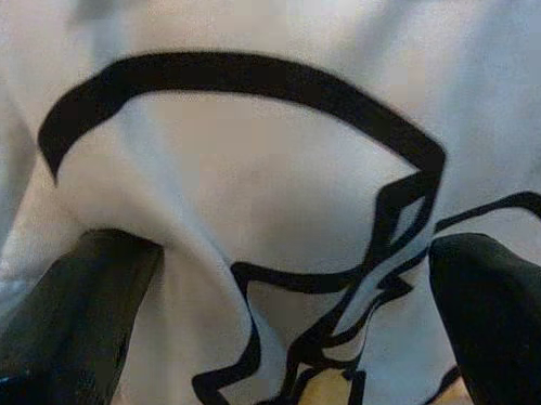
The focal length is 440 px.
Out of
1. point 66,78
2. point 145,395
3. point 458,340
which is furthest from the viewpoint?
point 145,395

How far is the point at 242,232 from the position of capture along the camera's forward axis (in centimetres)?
8.3

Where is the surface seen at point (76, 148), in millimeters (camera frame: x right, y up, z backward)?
(-33, 9, -73)

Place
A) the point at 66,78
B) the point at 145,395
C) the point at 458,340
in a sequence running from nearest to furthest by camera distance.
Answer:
1. the point at 66,78
2. the point at 458,340
3. the point at 145,395

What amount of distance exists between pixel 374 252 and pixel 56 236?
0.064 m

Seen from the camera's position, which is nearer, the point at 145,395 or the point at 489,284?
the point at 489,284

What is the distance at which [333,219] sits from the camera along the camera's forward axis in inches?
3.22

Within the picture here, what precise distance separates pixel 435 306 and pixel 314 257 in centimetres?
4.8

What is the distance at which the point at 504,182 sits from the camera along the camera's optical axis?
102 mm

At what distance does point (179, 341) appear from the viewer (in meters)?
0.102

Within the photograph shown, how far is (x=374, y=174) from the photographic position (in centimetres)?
8.0

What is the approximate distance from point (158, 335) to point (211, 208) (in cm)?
4.0

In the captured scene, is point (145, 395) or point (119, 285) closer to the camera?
point (119, 285)

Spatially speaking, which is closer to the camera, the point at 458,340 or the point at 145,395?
the point at 458,340

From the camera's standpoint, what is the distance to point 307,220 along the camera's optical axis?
8.2cm

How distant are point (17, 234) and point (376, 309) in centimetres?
8.2

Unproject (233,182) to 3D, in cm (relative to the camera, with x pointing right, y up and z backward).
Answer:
(-0.7, 0.3, -7.8)

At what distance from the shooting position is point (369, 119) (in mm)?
76

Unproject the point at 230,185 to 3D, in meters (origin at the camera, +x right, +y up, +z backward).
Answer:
(-0.007, 0.003, -0.078)

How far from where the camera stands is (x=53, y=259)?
3.47 inches

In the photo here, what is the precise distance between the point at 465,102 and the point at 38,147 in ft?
0.253

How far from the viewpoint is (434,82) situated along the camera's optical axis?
0.251 feet
